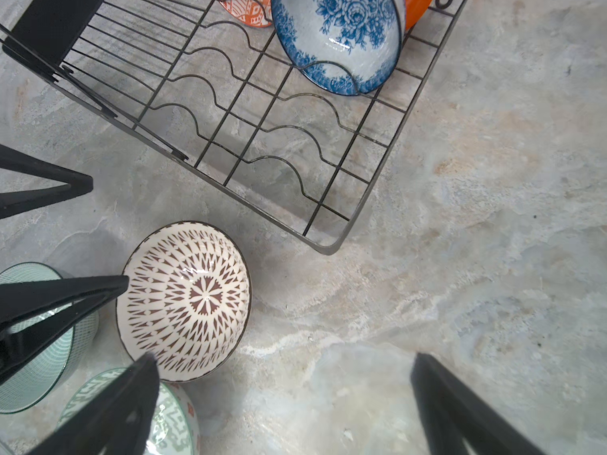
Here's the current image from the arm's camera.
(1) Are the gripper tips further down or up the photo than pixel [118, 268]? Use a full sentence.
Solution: In the photo, the gripper tips appear further down.
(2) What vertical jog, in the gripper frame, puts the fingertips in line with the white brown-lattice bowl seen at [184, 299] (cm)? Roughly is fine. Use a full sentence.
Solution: The up/down move of the end effector in its own frame that lines it up with the white brown-lattice bowl seen at [184, 299] is 9cm down.
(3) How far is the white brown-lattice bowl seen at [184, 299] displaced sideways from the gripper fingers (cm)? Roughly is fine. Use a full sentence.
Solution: I need to move sideways to line up with the white brown-lattice bowl, and the move is 9cm to the left.
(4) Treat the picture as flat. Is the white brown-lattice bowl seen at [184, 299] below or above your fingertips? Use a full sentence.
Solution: The white brown-lattice bowl seen at [184, 299] appears above the fingertips in the picture.
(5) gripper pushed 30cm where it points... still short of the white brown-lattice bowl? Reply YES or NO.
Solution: NO
